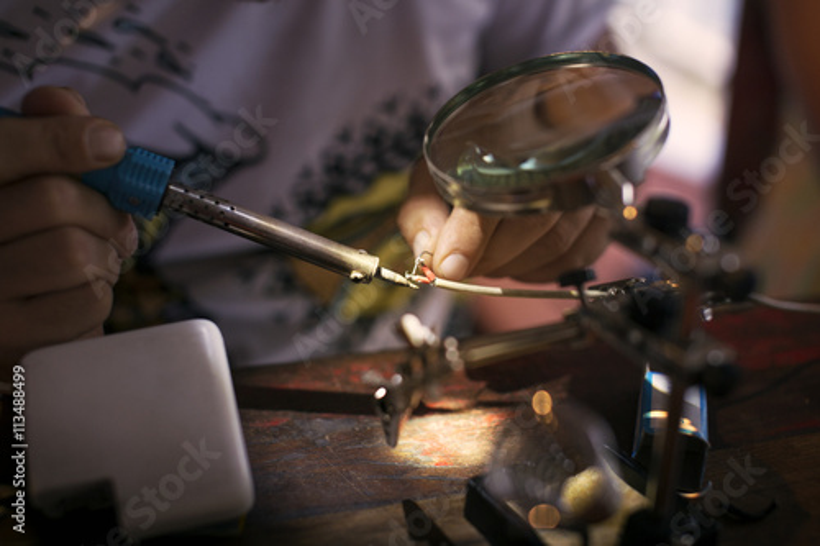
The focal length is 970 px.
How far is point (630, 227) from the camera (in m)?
0.30
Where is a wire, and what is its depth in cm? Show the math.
Position in the image: (491, 291)
Opposite edges: (405, 276), (607, 294)
Apparent size = √((607 − 405)² + (294 − 276)²) = 203 px
Actual size ≈ 8.2 cm
Distance from the camera = focal length × actual size / apparent size = 970 × 8.2 / 203 = 39.2 cm
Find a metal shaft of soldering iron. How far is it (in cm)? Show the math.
Position in the image: (277, 233)
Opposite edges: (166, 194), (405, 282)
Apparent size = √((405 − 166)² + (282 − 194)²) = 255 px
Actual size ≈ 9.4 cm
Distance from the camera = focal length × actual size / apparent size = 970 × 9.4 / 255 = 35.8 cm
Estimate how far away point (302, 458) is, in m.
0.38
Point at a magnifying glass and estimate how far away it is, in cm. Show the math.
Position in the image: (548, 135)
Opposite edges: (427, 161), (663, 109)
Apparent size = √((663 − 427)² + (161 − 109)²) = 242 px
Actual size ≈ 8.6 cm
Distance from the camera = focal length × actual size / apparent size = 970 × 8.6 / 242 = 34.5 cm
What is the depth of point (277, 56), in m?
0.52
